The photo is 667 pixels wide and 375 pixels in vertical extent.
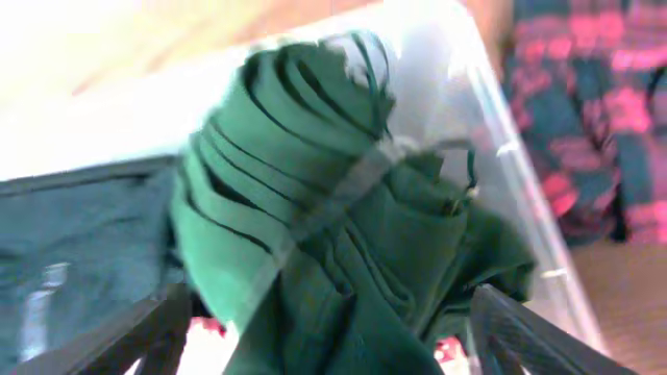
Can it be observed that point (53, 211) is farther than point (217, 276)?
Yes

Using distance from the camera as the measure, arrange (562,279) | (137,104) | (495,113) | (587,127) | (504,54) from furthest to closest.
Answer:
(504,54) > (587,127) > (137,104) > (495,113) > (562,279)

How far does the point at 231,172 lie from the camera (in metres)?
0.148

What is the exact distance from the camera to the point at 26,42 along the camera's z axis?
1.359 ft

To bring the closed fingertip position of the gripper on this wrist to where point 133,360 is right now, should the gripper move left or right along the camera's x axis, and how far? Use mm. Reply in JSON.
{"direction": "left", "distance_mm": 35}

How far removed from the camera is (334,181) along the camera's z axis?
0.142 m

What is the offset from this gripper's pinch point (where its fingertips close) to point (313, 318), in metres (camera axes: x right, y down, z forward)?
(-0.006, 0.012, 0.024)

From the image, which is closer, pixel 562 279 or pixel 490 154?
pixel 562 279

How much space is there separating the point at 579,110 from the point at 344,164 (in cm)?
19.6

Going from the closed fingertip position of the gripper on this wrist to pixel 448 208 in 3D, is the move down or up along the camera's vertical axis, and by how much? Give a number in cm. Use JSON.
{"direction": "up", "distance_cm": 2.6}

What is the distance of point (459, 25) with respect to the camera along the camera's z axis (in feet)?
0.511

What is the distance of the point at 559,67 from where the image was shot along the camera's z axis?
9.56 inches

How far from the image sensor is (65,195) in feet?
0.717

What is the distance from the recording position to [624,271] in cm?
23.2

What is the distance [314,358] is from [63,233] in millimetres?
190

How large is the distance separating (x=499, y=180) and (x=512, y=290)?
0.046 metres

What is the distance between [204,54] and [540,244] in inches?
13.90

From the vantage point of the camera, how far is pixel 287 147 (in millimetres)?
142

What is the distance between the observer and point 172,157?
22.6 cm

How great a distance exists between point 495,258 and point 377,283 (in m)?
0.050

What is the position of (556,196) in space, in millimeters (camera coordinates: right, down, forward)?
(145, 7, 216)

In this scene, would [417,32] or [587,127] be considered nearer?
[417,32]

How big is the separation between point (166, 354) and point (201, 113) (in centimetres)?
17.2

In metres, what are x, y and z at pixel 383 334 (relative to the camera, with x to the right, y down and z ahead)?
(0.017, 0.049, 0.110)

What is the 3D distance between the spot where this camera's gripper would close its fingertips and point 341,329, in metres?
0.027

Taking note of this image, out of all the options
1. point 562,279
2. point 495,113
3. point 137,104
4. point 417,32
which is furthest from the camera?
point 137,104

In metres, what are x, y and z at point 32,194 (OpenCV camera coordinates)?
(-0.198, 0.006, 0.223)
